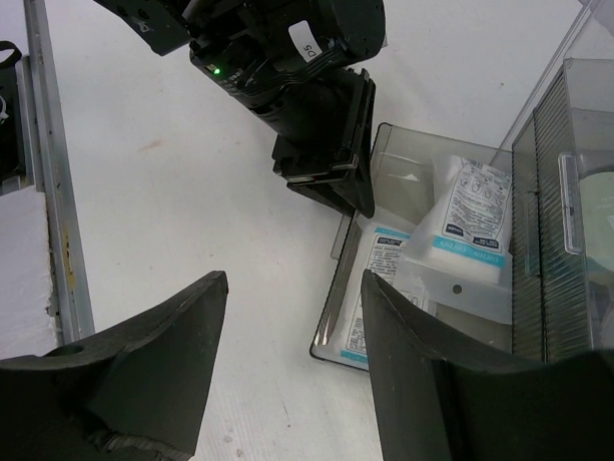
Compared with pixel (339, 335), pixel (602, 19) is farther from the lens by 16.8 cm.
